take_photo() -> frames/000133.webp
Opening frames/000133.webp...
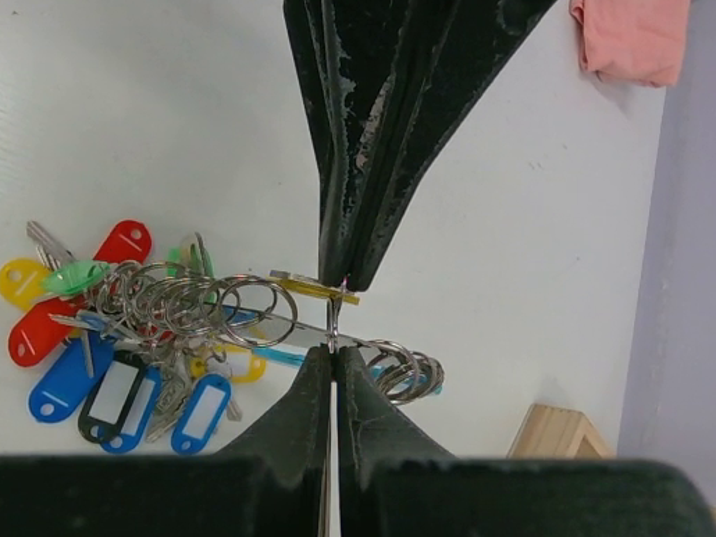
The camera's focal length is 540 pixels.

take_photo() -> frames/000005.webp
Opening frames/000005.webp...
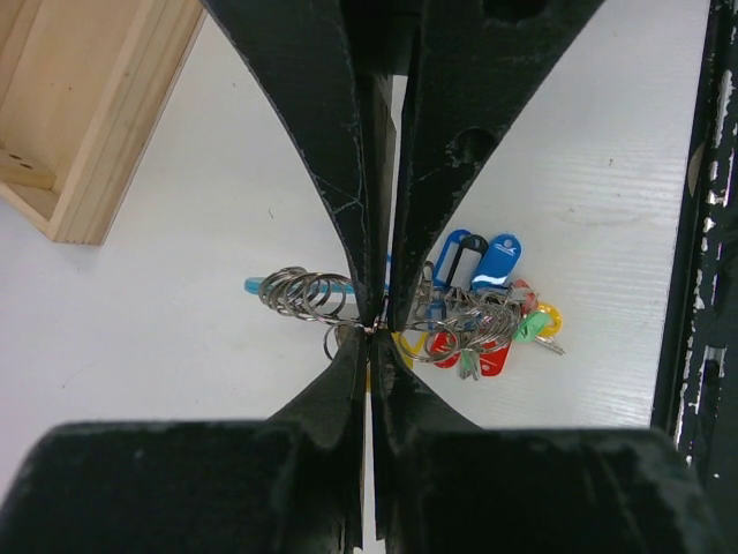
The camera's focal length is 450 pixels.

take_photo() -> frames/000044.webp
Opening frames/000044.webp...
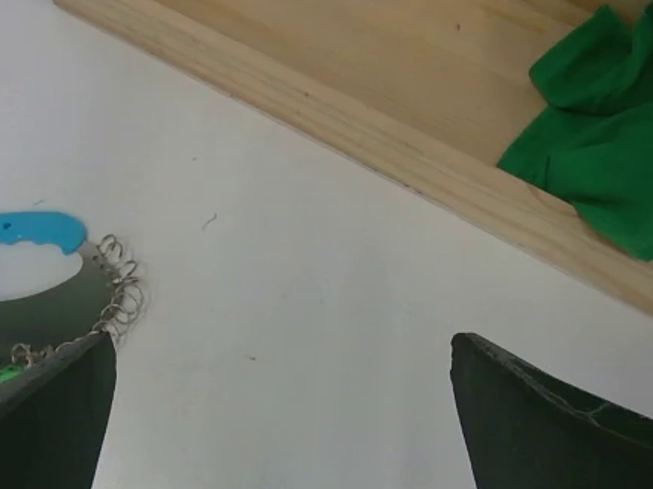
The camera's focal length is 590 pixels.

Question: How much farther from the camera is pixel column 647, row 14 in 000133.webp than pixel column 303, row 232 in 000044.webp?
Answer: 136 millimeters

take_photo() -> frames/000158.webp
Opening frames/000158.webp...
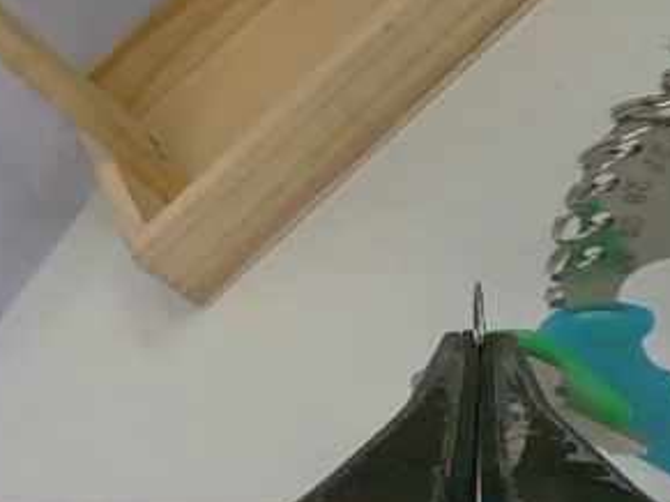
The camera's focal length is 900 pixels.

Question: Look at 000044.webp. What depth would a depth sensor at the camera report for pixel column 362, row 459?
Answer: 373 millimeters

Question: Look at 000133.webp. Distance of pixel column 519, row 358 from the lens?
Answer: 500 millimeters

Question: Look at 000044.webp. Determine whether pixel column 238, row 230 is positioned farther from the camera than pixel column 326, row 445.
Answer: yes

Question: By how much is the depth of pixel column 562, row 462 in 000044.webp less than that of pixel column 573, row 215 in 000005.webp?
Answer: 215 millimeters

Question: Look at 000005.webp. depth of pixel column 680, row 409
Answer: 283 millimeters

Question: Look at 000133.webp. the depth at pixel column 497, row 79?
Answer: 488 millimeters

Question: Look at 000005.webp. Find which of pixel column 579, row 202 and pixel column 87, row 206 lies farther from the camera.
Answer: pixel column 87, row 206

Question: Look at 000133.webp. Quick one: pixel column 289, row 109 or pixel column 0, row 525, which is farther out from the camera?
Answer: pixel column 289, row 109

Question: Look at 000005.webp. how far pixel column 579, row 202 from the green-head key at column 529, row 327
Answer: 92 millimeters

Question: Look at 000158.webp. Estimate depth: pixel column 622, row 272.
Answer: 167 millimeters

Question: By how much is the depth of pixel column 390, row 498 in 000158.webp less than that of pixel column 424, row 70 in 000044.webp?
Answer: 423 millimeters

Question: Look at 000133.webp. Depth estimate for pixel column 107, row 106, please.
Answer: 279 millimeters

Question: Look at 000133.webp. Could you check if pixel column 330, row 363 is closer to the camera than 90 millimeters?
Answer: no

